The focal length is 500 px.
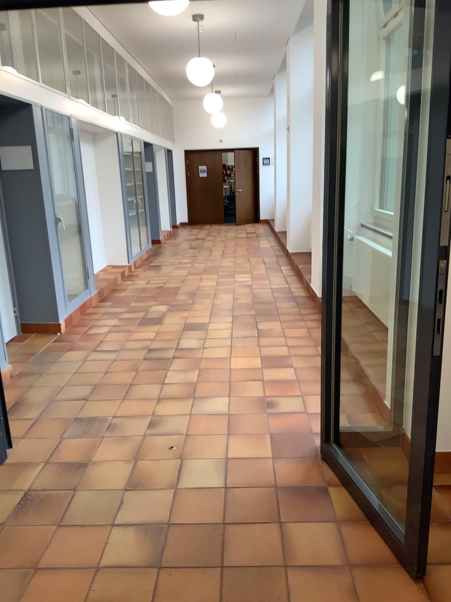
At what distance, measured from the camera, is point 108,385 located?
3.69 metres

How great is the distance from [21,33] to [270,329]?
3370 millimetres

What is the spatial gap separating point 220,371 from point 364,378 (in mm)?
1082

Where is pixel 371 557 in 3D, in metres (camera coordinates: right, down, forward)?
(0.58, 1.05, 1.99)

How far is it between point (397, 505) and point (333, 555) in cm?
39

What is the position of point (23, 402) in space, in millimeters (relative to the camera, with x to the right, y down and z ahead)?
(-1374, 735, 3416)

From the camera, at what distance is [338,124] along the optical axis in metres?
2.45

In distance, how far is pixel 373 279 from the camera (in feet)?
14.8

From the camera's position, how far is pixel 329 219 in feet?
8.16

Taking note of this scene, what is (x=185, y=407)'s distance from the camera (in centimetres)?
332

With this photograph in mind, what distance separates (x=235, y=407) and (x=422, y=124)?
2.01 metres

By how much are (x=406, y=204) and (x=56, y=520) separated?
2.24 metres

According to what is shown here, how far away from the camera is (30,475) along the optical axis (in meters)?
2.61

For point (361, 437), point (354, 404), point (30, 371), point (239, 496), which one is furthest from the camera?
point (30, 371)

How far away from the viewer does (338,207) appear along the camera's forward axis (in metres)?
2.47

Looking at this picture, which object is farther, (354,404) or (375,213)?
(375,213)

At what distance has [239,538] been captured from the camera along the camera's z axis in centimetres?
211

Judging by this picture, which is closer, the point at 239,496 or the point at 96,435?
the point at 239,496

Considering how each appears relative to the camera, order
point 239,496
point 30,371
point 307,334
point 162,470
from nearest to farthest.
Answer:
point 239,496 → point 162,470 → point 30,371 → point 307,334

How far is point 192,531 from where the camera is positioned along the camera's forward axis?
2158 mm

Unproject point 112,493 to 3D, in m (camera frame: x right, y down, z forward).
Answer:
(-0.55, 0.97, 2.44)

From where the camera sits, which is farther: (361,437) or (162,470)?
(361,437)

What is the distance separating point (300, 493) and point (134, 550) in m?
0.81
